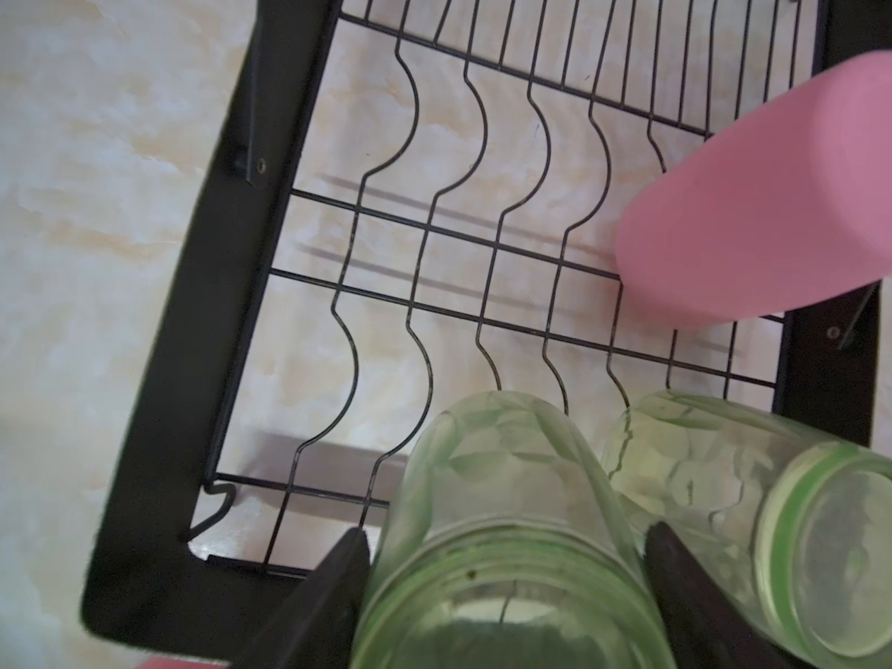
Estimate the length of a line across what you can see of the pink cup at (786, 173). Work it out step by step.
Physical span ≈ 6.5 cm
Edge pixels: (759, 108), (837, 294)
Span in the image = sqrt((837 - 759)^2 + (294 - 108)^2) = 202 px
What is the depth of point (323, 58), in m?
0.177
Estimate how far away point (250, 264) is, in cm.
16.4
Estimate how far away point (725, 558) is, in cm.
12.1
